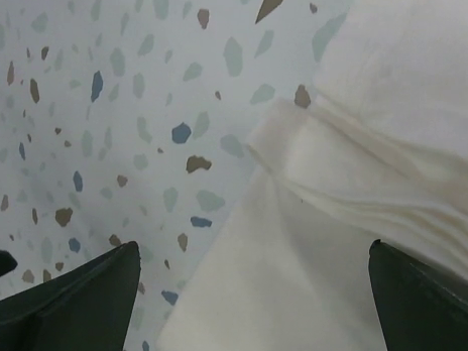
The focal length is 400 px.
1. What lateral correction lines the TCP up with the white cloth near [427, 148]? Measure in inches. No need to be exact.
3 inches to the right
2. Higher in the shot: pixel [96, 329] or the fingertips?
the fingertips
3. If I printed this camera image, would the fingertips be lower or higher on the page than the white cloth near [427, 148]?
lower
